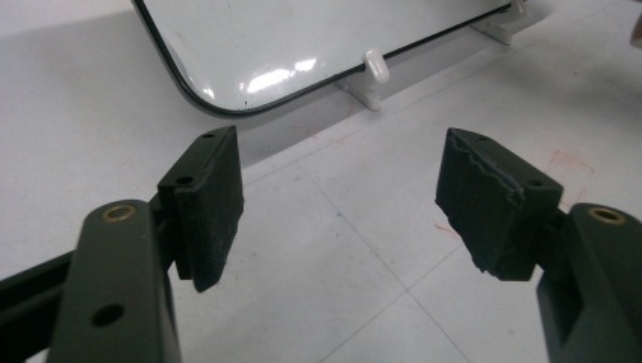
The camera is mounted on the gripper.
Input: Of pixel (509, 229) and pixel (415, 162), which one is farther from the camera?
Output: pixel (415, 162)
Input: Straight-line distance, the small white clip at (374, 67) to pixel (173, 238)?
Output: about 6.4 in
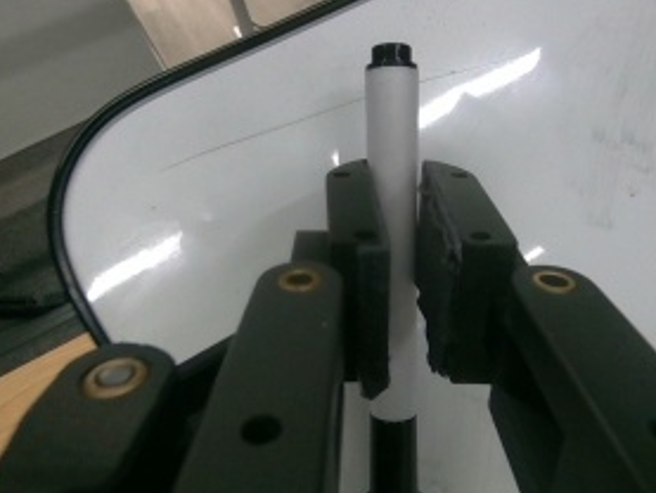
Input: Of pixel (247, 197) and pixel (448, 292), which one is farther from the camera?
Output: pixel (247, 197)
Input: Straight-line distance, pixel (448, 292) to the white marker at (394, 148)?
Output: about 1.3 in
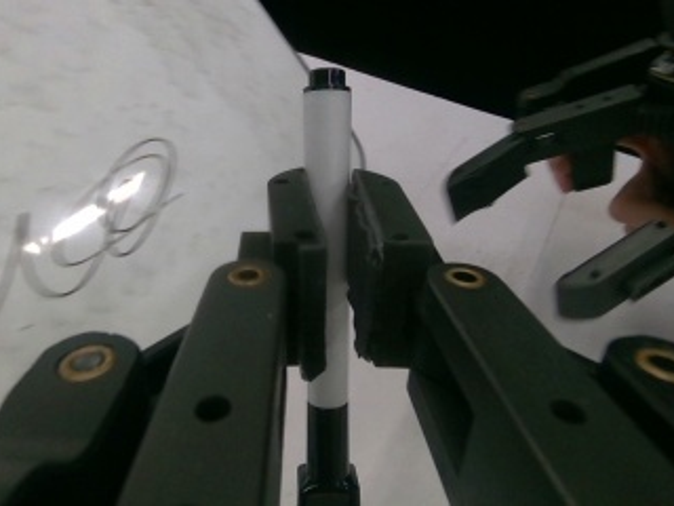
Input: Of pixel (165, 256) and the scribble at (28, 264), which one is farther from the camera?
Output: pixel (165, 256)
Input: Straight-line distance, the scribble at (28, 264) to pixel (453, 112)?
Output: about 16.0 in
